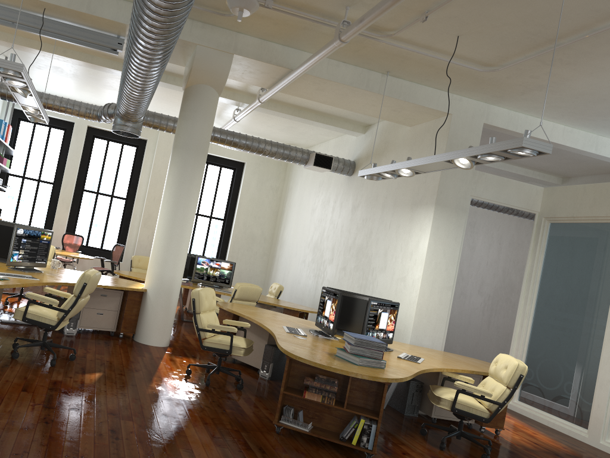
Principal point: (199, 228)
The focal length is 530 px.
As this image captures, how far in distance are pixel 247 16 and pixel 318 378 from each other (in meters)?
4.52

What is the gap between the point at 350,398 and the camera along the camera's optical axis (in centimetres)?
471

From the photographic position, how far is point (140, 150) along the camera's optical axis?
1405cm

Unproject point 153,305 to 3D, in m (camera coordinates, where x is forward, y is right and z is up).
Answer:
(7.33, -0.64, -1.05)

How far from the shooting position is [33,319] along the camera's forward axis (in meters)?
5.30

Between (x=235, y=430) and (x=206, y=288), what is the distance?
1.99 meters

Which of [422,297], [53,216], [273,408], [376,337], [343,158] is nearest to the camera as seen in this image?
[273,408]

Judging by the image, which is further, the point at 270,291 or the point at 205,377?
the point at 270,291

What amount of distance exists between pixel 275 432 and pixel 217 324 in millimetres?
1822

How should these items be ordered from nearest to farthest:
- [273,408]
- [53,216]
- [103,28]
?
[273,408] → [103,28] → [53,216]

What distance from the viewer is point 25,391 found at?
4.45 metres

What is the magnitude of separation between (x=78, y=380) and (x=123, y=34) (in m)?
4.70

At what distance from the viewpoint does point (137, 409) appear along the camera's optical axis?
4.55 meters

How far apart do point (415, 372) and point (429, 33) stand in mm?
3880

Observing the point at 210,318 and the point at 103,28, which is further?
the point at 103,28

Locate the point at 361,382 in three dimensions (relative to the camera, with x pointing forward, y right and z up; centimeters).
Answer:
(469, 144, -136)

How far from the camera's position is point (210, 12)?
6639mm

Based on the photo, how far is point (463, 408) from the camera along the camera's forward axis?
5.13m

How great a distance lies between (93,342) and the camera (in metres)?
6.82

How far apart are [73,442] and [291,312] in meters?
6.27

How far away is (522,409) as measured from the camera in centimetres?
773

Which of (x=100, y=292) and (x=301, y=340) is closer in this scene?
(x=301, y=340)

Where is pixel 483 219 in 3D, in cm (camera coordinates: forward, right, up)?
(1344, 723, 25)
